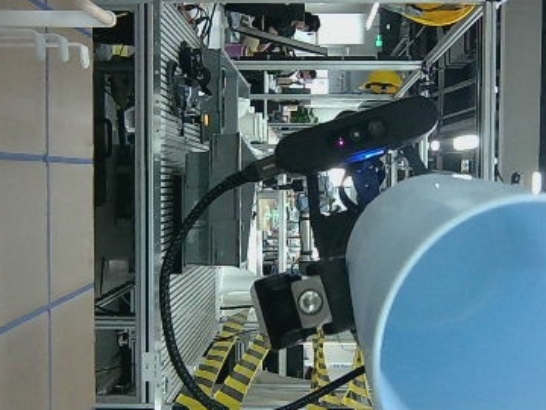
The depth of pixel x=184, y=17 is 2233 mm.
Comparing pixel x=44, y=310 and pixel x=466, y=5, the smaller distance from the camera belongs to pixel x=44, y=310.
Depth comparison of pixel x=405, y=319 and pixel x=166, y=113: the farther is pixel x=166, y=113.
Along the camera's viewing axis, pixel x=422, y=134 is 374 mm out.
Pixel x=533, y=381 appears at a camera distance of 251 mm.
The Euclidean distance from pixel x=533, y=381 to pixel x=184, y=17 measures 2120 mm.
